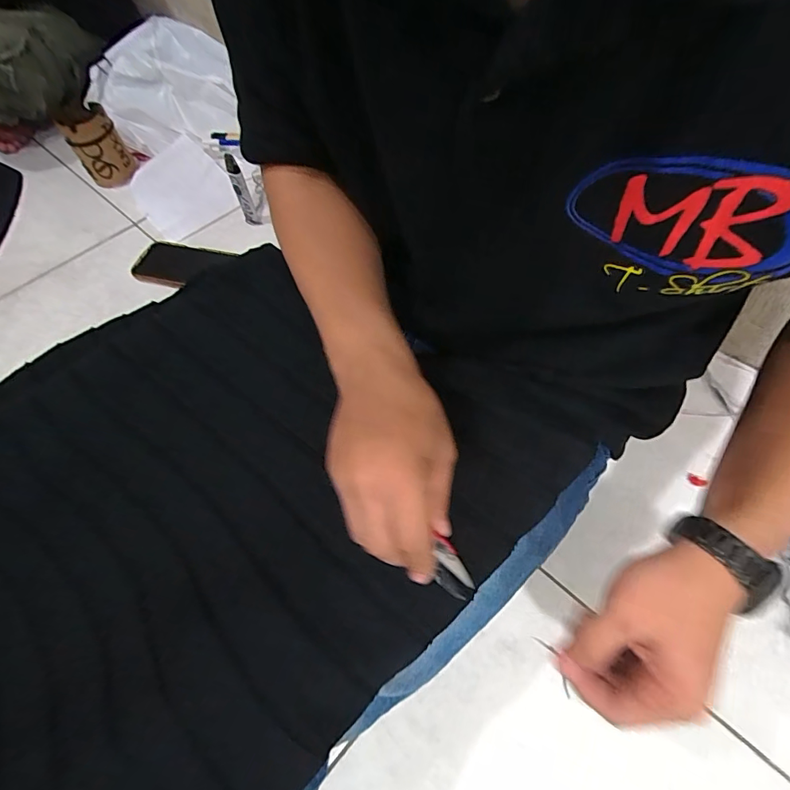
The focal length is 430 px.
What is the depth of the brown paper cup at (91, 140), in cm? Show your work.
Edge pixels: (70, 105), (126, 185)
True size ~ 17.6 cm
Size in pixels = sqrt((126 - 70)**2 + (185 - 105)**2) = 98 px
Depth = focal length * true size / size in pixels = 430 * 17.6 / 98 = 77.2 cm
